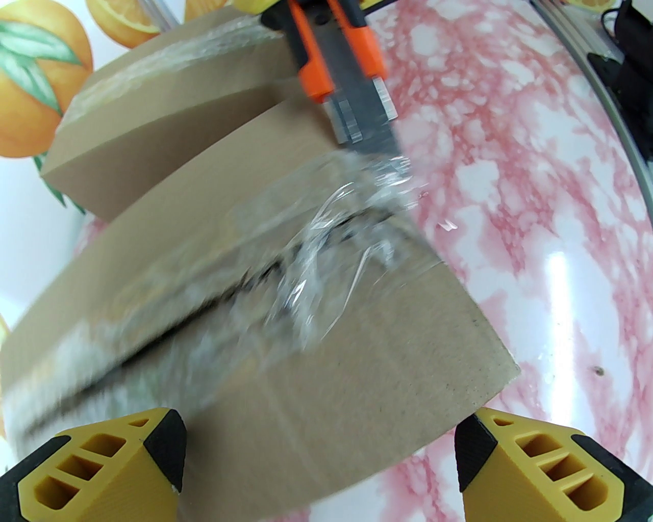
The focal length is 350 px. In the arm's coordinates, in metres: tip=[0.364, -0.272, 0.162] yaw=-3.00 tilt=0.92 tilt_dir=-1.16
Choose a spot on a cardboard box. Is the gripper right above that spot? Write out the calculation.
Cardboard box: at (356, 356)
Spot straight below the gripper: (300, 421)
Gap right in the picture ≈ 0.019 m
Gap up in the picture ≈ 0.018 m
Picture right, in the arm's axes = (cos(yaw), sin(yaw)) = (cos(-3.00), sin(-3.00)) = (-0.990, -0.141)
Picture up, in the arm's axes = (-sin(yaw), cos(yaw)) = (0.141, -0.990)
Move = gap right · picture right + gap up · picture up = 0.019 · (-0.990, -0.141) + 0.018 · (0.141, -0.990) = (-0.016, -0.020) m
New position = tip + move = (0.364, -0.272) + (-0.016, -0.020) = (0.348, -0.292) m
Distance to move = √((-0.016)² + (-0.020)²) = 0.026 m
Lined up (within 0.02 m)? 0.026 ≥ 0.02, so no
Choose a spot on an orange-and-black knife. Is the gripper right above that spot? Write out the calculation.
Orange-and-black knife: at (347, 76)
Spot straight below the gripper: (300, 421)
Gap right in the picture ≈ 0.025 m
Gap up in the picture ≈ 0.106 m
Picture right, in the arm's axes = (cos(yaw), sin(yaw)) = (cos(-3.00), sin(-3.00)) = (-0.990, -0.141)
Picture up, in the arm's axes = (-sin(yaw), cos(yaw)) = (0.141, -0.990)
Move = gap right · picture right + gap up · picture up = 0.025 · (-0.990, -0.141) + 0.106 · (0.141, -0.990) = (-0.010, -0.108) m
New position = tip + move = (0.364, -0.272) + (-0.010, -0.108) = (0.354, -0.380) m
Distance to move = √((-0.010)² + (-0.108)²) = 0.108 m
Lined up (within 0.02 m)? 0.108 ≥ 0.02, so no
